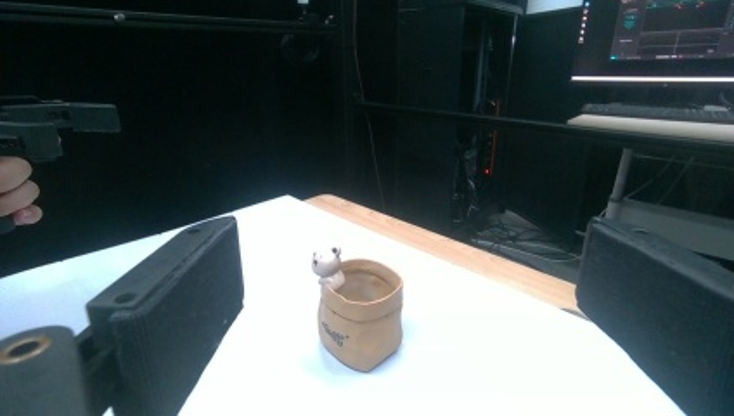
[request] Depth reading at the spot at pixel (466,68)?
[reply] ~1.97 metres
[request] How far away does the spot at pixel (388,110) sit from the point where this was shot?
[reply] ~1.41 metres
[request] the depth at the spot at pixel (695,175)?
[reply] ~1.57 metres
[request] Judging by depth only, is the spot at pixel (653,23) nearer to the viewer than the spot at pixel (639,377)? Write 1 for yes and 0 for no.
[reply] 0
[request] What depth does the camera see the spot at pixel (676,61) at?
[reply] ~1.27 metres
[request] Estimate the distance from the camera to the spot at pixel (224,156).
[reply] ~1.15 metres
